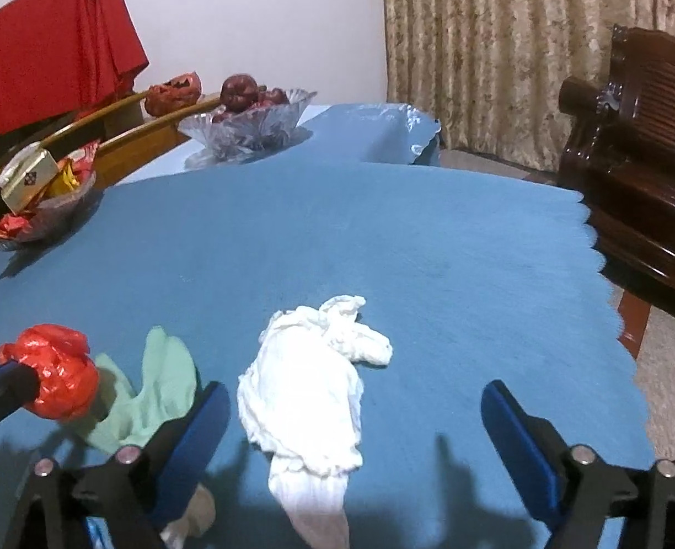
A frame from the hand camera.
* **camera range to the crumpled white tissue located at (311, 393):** 6 inches
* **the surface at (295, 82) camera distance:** 68 inches
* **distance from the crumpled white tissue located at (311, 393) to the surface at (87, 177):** 24 inches
